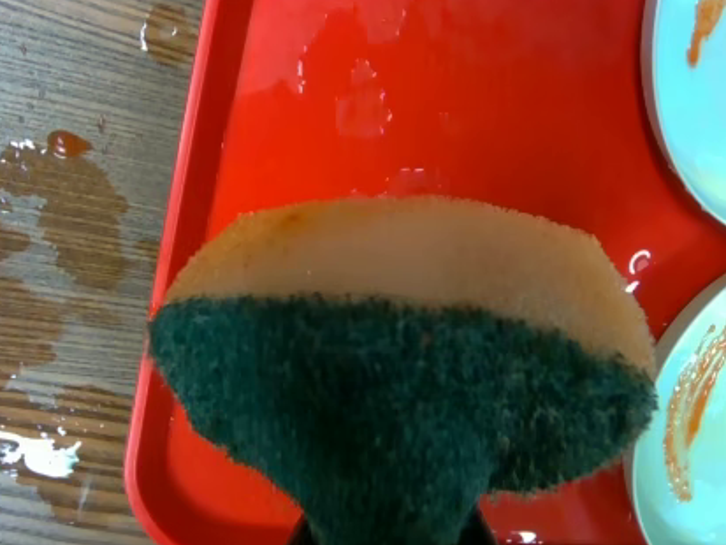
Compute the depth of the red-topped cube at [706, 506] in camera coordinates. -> I can't answer that: there isn't a red-topped cube in the photo.
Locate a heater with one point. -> I can't see the heater here.
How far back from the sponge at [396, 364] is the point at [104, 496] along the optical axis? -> 6.3 inches
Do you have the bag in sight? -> no
